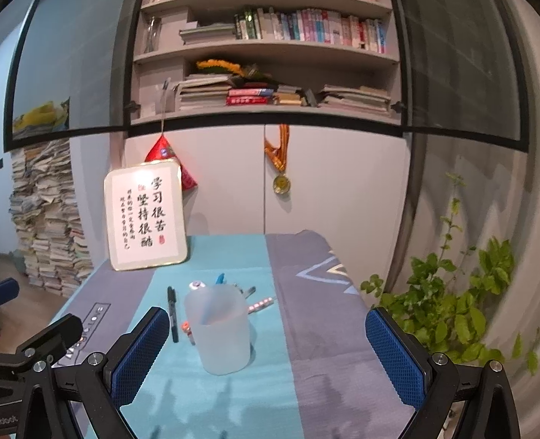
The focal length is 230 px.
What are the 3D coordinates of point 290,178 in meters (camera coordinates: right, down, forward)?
(0.069, -0.136, 0.771)

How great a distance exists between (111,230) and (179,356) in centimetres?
34.3

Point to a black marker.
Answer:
(172,318)

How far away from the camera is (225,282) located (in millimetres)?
430

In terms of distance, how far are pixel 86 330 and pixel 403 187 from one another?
39.45 inches

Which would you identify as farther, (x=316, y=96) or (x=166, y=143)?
(x=316, y=96)

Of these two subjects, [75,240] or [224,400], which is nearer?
[224,400]

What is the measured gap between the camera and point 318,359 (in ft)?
0.856

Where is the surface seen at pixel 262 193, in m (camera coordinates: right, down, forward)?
(-0.024, -0.087, 0.788)

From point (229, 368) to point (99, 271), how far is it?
0.404 m

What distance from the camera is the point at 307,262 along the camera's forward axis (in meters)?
0.505

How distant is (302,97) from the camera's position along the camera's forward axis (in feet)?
2.758

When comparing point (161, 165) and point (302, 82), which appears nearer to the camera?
point (161, 165)

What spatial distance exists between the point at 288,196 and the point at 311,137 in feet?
0.713

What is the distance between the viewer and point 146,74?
2.300ft

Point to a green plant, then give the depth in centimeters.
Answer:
[456, 307], 43.7 centimeters

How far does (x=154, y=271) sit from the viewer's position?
457 mm

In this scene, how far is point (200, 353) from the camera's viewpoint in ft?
0.754

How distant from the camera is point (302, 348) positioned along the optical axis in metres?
0.282

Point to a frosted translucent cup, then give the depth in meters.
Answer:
(219,330), 0.211 meters
